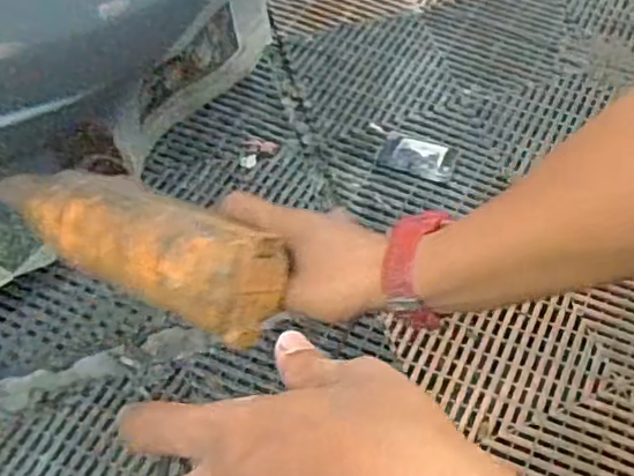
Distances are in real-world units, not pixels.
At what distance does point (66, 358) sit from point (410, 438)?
632mm

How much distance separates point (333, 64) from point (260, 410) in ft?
2.512

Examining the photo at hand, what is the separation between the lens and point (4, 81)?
1.720ft

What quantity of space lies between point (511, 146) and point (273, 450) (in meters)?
0.682

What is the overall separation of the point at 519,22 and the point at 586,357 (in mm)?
534

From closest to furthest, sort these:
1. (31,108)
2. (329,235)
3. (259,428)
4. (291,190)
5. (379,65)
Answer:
(259,428)
(329,235)
(31,108)
(291,190)
(379,65)

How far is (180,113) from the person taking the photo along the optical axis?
3.014ft

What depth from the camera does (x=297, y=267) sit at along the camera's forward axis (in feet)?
1.521

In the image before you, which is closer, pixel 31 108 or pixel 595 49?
pixel 31 108

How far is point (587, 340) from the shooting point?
2.204 ft

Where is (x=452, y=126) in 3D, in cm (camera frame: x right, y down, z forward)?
(17.5, -14.4, 86.8)

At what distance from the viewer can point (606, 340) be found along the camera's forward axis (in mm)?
668

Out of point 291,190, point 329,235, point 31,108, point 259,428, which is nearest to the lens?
point 259,428

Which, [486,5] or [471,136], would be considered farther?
[486,5]

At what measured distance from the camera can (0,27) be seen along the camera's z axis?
49.2cm

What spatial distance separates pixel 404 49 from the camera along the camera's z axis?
0.961 metres

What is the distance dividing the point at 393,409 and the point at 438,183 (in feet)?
1.997

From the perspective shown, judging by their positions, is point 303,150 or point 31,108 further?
point 303,150

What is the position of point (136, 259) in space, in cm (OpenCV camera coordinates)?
(-10.5, 1.4, 44.8)

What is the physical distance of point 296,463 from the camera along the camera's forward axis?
22.8 centimetres

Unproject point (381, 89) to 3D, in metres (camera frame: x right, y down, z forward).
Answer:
(0.090, -0.197, 0.919)

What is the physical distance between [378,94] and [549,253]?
0.602 m

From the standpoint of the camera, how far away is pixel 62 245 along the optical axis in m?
0.488
